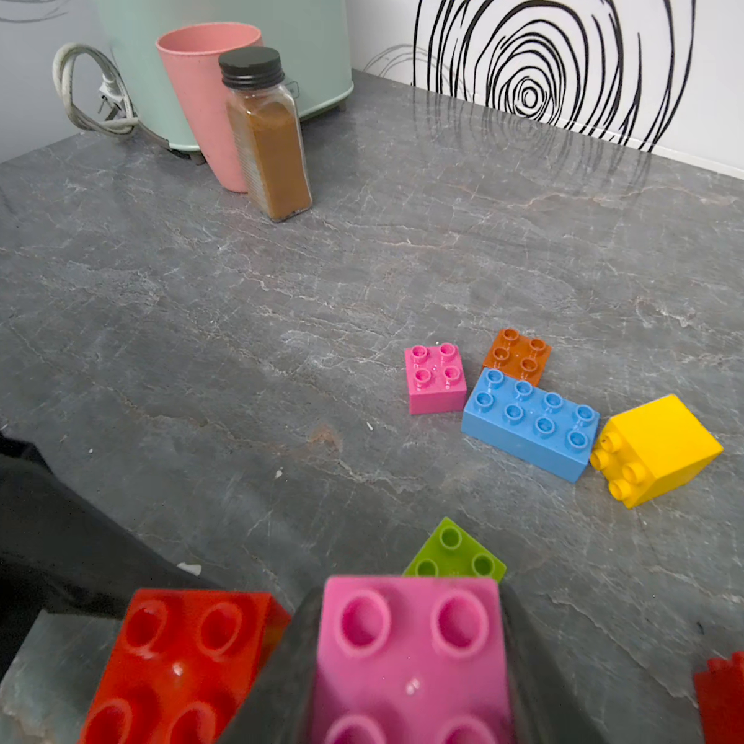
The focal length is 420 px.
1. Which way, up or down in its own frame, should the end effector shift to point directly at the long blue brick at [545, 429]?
The gripper should go down.
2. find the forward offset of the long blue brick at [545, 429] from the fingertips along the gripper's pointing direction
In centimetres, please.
Looks like 11.1 centimetres.
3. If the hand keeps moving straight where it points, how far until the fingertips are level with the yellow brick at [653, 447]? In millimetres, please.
Approximately 92 millimetres.
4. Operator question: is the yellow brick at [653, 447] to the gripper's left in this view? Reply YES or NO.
NO
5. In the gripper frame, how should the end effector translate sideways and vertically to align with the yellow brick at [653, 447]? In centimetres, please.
You'd move 11.0 centimetres to the right and 2.6 centimetres down.
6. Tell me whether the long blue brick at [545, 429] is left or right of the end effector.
Pretty sure it's right.
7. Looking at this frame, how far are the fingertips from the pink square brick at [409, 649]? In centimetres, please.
Around 2.8 centimetres, I'd say.
